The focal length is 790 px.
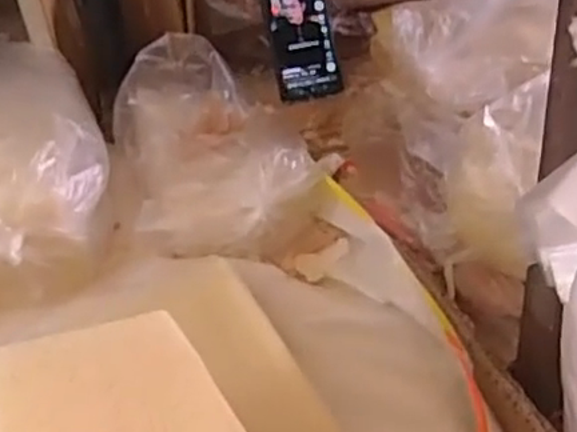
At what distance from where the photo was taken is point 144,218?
722mm

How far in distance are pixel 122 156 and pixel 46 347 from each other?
0.427 meters

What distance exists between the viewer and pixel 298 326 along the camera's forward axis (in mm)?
656

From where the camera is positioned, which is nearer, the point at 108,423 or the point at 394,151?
the point at 108,423

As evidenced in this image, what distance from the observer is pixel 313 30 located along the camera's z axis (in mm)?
939

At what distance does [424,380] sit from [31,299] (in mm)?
365

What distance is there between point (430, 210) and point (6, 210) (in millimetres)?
367

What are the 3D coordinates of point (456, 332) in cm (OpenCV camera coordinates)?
(12.2, 8.5, 57.0)

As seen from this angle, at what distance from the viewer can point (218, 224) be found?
718 millimetres

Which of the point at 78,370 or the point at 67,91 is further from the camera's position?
the point at 67,91

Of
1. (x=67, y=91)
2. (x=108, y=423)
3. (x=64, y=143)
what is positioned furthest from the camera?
(x=67, y=91)

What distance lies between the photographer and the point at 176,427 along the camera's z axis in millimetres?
413

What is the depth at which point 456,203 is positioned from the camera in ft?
2.119

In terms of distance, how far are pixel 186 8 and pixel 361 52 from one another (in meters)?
0.220

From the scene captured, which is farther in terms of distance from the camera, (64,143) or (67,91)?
(67,91)

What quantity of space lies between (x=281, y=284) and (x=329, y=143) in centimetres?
22.8

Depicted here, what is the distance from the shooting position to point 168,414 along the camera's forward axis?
1.376 feet

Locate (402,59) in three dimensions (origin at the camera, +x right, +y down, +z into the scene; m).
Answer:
(0.130, -0.177, 0.899)

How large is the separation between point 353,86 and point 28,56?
36.6cm

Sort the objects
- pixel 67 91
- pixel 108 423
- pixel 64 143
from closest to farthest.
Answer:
1. pixel 108 423
2. pixel 64 143
3. pixel 67 91

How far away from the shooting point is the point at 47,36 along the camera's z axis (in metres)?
0.889

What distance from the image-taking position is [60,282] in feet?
2.391

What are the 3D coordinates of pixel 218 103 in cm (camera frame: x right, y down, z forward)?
(-7.7, -12.5, 88.6)
